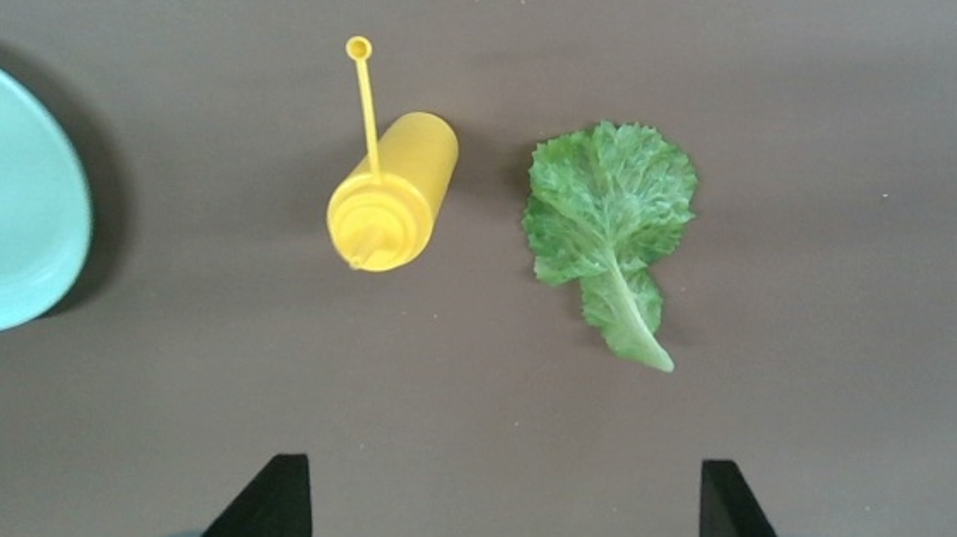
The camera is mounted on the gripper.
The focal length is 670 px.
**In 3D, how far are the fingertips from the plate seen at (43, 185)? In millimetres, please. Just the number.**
419

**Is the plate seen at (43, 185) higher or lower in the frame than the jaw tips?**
higher

